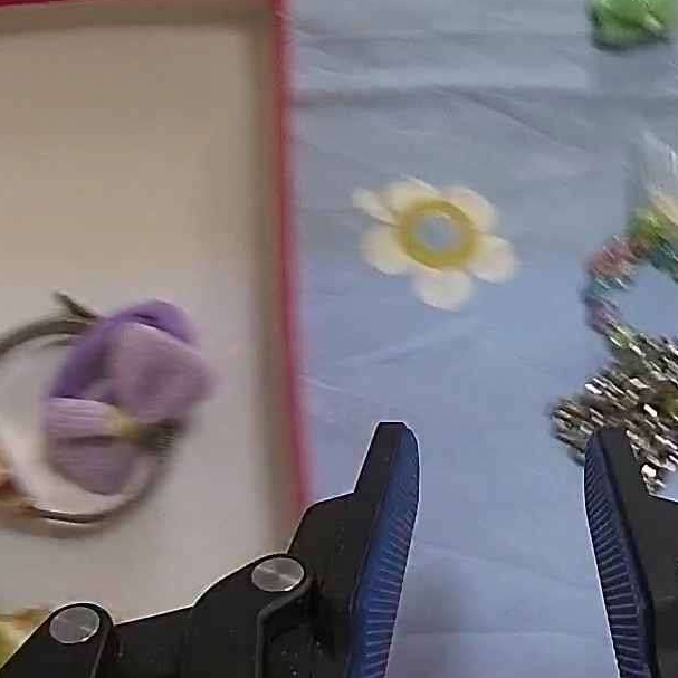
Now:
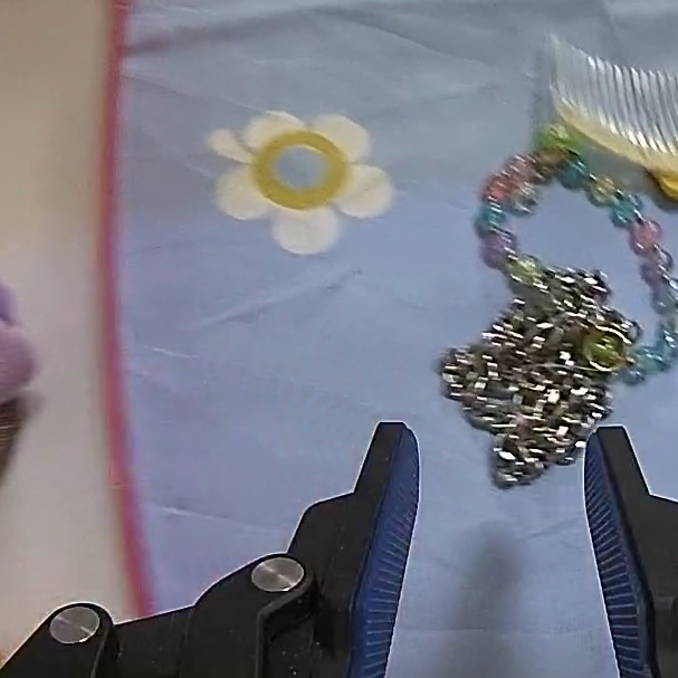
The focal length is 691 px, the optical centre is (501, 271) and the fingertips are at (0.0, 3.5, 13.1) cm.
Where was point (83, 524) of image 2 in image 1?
[238, 532]
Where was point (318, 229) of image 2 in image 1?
[454, 288]
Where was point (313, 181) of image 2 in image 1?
[449, 245]
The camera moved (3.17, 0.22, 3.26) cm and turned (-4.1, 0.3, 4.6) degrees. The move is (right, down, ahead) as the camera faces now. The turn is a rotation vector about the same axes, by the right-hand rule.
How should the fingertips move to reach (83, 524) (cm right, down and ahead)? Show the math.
Match in image 1: (238, 532)
Lens distortion: too large to triangulate
Estimated depth ≈ 12.7 cm
Right of the camera ≈ -9.4 cm
Down from the camera ≈ 5.7 cm
Offset = (right, down, depth) - fingertips = (-9.4, 5.7, 12.7) - (0.0, 3.5, 13.1) = (-9.4, 2.2, -0.4) cm
Would the fingertips close on that exact spot? no
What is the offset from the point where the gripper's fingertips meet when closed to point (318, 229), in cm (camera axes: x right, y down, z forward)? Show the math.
Match in image 1: (454, 288)
Lens distortion: small
Without the rotation = (454, 288) rotated by (4.1, -0.3, -4.6) degrees = (450, 242)
Shift in x = 450 - 318 = 132 px
Pixels from centre = 450 - 501 = -51 px
Depth = (focal length × move right - pixels from centre × move ahead) / shift = (691 × 3.17 - (-51) × 3.26) / 132 = (2190.47 - (-166.26)) / 132 = 2356.73 / 132 = 17.9 cm
Right of the camera = (x - centre x) × depth / focal length = (318 - 501) × 17.9 / 691 = -4.7 cm
Down from the camera = (y - centre y) × depth / focal length = (229 - 271) × 17.9 / 691 = -1.1 cm
Offset = (right, down, depth) - fingertips = (-4.7, -1.1, 17.9) - (0.0, 3.5, 13.1) = (-4.7, -4.6, 4.8) cm
Would the fingertips close on that exact spot? no
